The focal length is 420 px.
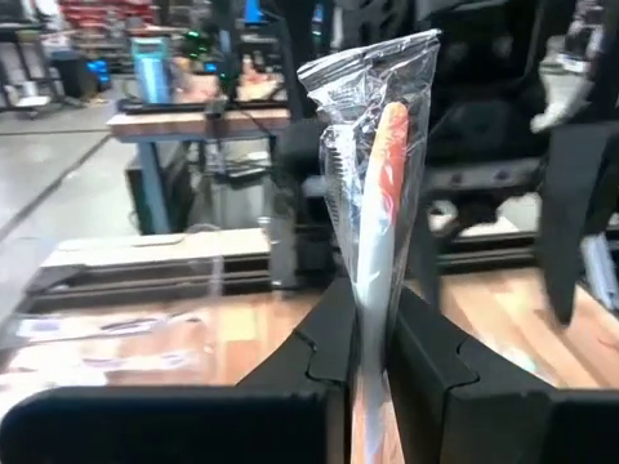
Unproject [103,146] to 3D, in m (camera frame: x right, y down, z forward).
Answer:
(-2.271, -0.950, 4.731)

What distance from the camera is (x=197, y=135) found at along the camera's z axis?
1710mm

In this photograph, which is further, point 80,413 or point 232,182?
point 232,182

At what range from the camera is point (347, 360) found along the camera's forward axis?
6.6 centimetres

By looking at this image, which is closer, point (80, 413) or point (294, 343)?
point (80, 413)

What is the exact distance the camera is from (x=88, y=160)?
14.059 ft

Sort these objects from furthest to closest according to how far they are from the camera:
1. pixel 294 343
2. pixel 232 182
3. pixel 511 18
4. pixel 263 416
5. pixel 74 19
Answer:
pixel 74 19 → pixel 232 182 → pixel 511 18 → pixel 294 343 → pixel 263 416

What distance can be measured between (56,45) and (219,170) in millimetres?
3978

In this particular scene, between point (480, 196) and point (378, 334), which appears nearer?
point (378, 334)

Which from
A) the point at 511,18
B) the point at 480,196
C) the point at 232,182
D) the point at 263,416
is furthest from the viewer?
the point at 232,182

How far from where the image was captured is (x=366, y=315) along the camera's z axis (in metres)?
0.090

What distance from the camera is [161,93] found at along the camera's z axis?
191.0cm

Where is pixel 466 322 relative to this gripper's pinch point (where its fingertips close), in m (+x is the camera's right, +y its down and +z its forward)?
(0.188, 0.098, 0.422)

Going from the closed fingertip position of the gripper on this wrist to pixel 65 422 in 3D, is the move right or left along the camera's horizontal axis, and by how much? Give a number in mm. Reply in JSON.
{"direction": "left", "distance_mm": 36}

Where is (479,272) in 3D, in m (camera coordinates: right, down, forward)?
(0.264, 0.063, 0.635)

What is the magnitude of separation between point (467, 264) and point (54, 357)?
1.780 ft

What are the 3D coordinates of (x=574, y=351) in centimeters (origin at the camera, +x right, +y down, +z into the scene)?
(31.9, 14.3, 48.1)

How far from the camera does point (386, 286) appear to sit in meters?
0.090

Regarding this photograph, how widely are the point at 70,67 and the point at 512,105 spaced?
21.289ft

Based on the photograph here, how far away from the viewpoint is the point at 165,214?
1.827 m

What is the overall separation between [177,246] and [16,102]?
6.055m

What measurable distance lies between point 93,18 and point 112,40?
0.298m

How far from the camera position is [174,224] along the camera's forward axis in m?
1.969

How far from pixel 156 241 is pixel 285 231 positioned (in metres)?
0.233

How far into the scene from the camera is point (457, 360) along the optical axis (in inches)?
2.55

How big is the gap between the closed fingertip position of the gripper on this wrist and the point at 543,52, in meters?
0.143

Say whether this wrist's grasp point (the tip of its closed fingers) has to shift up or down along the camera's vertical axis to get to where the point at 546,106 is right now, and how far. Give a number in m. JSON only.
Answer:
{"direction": "up", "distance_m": 0.077}
